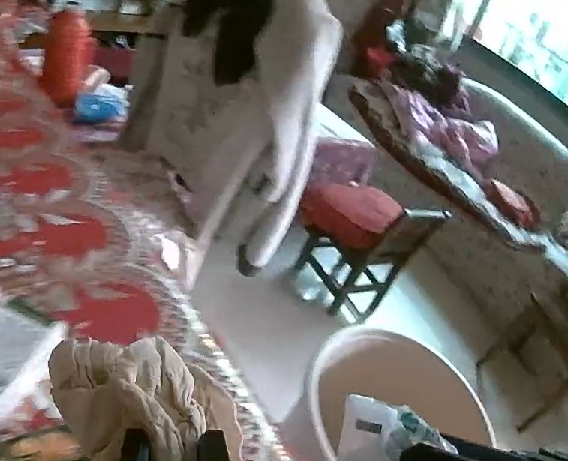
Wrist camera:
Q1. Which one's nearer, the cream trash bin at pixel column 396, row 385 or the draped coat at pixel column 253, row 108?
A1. Looks like the cream trash bin.

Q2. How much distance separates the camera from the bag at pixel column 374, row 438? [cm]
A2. Close to 16.7 centimetres.

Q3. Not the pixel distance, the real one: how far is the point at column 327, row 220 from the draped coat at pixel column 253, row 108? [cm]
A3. I get 80.5 centimetres.

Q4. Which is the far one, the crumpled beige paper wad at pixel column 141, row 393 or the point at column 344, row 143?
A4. The point at column 344, row 143, by depth.

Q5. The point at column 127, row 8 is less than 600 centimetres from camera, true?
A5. Yes

